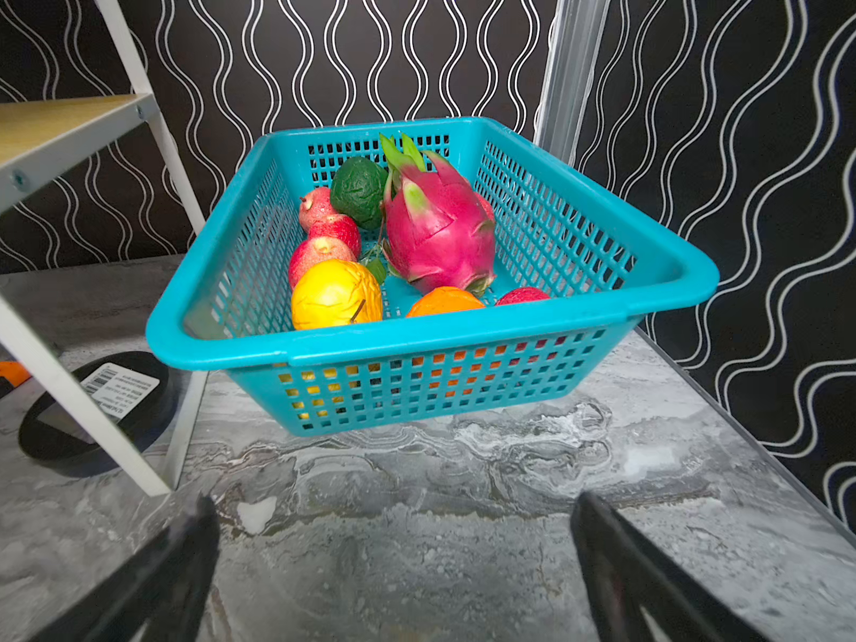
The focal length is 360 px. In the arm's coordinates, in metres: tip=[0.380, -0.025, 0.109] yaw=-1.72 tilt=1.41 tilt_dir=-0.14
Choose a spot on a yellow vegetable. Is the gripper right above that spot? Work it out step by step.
Yellow vegetable: at (336, 297)
Where the gripper would land: (401, 639)
Gap right in the picture ≈ -0.040 m
Gap up in the picture ≈ 0.152 m
Picture right, in the arm's axes = (cos(yaw), sin(yaw)) = (cos(-1.72), sin(-1.72)) = (-0.149, -0.989)
Picture up, in the arm's axes = (-sin(yaw), cos(yaw)) = (0.989, -0.149)
Move = gap right · picture right + gap up · picture up = -0.040 · (-0.149, -0.989) + 0.152 · (0.989, -0.149) = (0.156, 0.017) m
Target = tip + move = (0.380, -0.025) + (0.156, 0.017) = (0.536, -0.008) m
Distance to move = √(0.156² + 0.017²) = 0.157 m
Lined up (within 0.02 m)? 0.157 ≥ 0.02, so no
